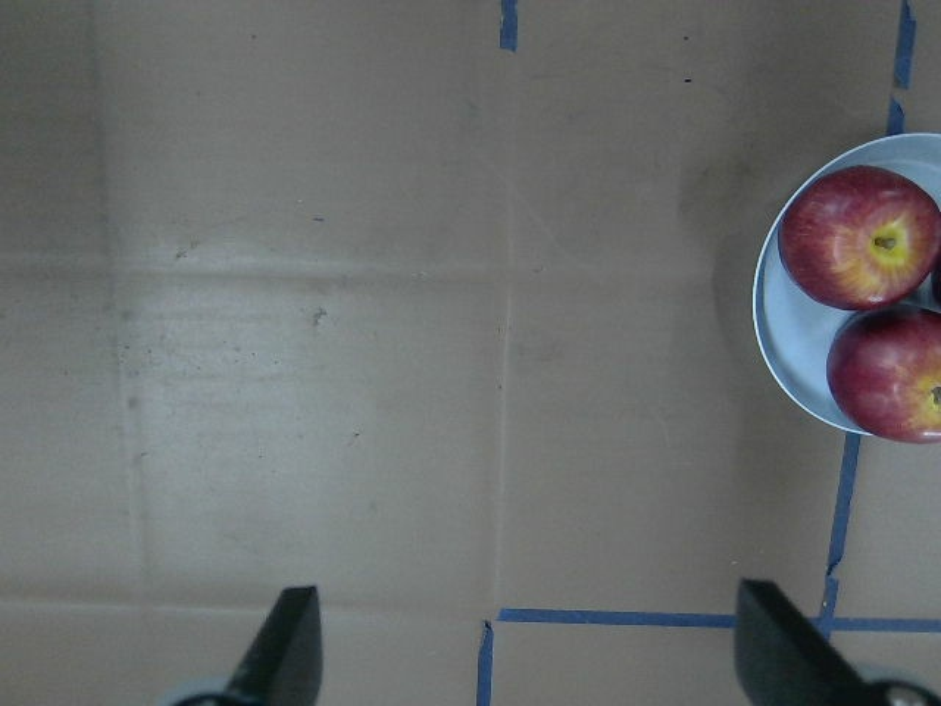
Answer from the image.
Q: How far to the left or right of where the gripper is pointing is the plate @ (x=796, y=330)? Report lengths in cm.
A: 18.8 centimetres to the right.
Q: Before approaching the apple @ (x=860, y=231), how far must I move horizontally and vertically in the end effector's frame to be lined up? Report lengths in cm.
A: 18.9 centimetres to the right, 10.1 centimetres up.
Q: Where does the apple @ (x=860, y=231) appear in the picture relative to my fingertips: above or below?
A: Above.
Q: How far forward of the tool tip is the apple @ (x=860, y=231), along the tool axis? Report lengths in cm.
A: About 21.0 centimetres.
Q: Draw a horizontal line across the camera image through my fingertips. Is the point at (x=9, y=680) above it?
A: No.
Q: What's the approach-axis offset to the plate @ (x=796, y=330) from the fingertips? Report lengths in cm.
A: About 27.7 centimetres.
